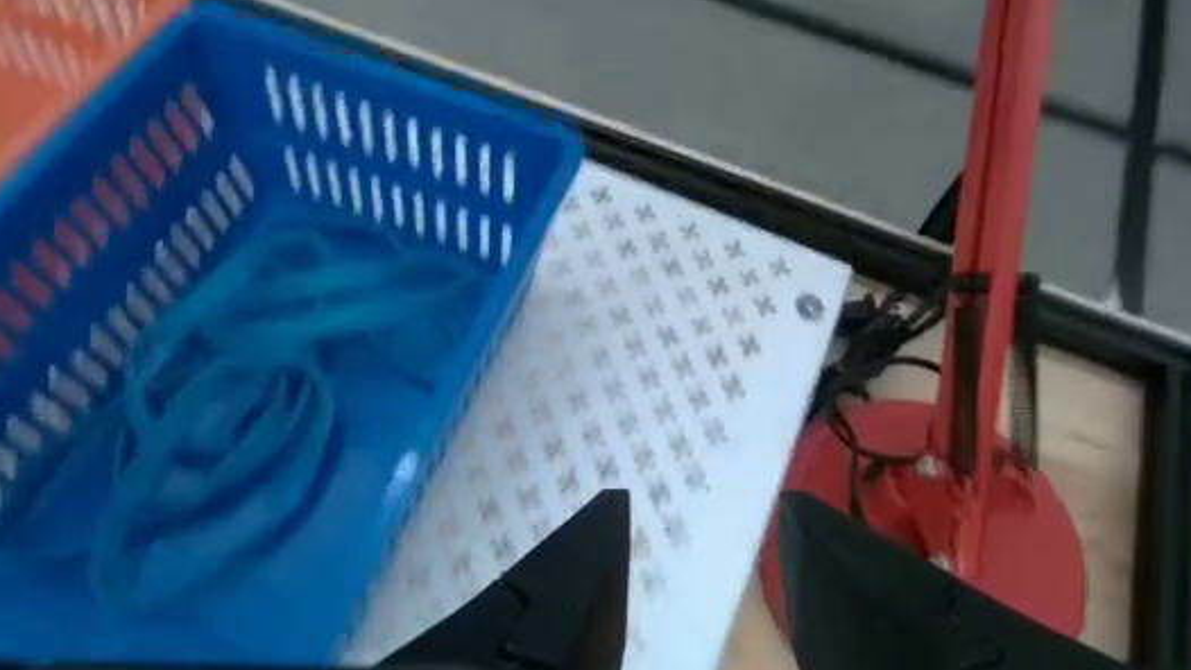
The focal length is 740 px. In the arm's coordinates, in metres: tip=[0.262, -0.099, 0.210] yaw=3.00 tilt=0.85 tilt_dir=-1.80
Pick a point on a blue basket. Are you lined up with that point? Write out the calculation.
Blue basket: pixel (254, 130)
Going straight down, the gripper lands at: (642, 630)
Gap right in the image ≈ -0.118 m
Gap up in the image ≈ 0.136 m
Image right, in the arm's axes = (cos(yaw), sin(yaw)) = (cos(3.00), sin(3.00)) = (-0.990, 0.141)
Image up, in the arm's axes = (-sin(yaw), cos(yaw)) = (-0.141, -0.990)
Move = gap right × image right + gap up × image up = -0.118 × (-0.990, 0.141) + 0.136 × (-0.141, -0.990) = (0.098, -0.151) m
New position = tip + move = (0.262, -0.099) + (0.098, -0.151) = (0.360, -0.250) m
Length of the move = √(0.098² + (-0.151)²) = 0.180 m
Lined up (within 0.02 m)? 0.180 ≥ 0.02, so no
